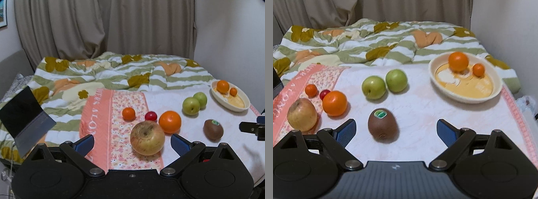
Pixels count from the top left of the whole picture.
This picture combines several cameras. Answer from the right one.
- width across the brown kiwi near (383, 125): 51 mm.
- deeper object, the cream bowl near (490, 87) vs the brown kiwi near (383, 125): The cream bowl.
